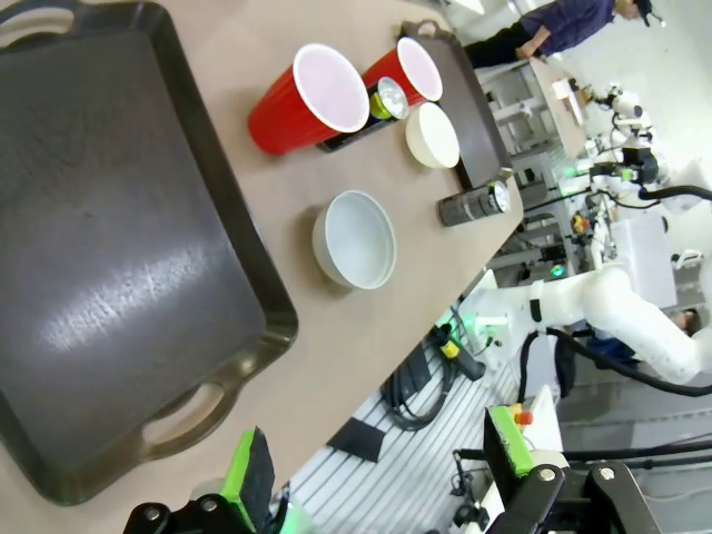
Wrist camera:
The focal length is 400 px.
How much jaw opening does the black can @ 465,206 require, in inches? Approximately 1.7 inches.
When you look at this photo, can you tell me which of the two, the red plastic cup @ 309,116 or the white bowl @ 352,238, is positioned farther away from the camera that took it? The white bowl.
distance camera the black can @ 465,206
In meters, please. Approximately 0.615 meters.
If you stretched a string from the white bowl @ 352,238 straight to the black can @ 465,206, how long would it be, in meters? Approximately 0.232 meters.
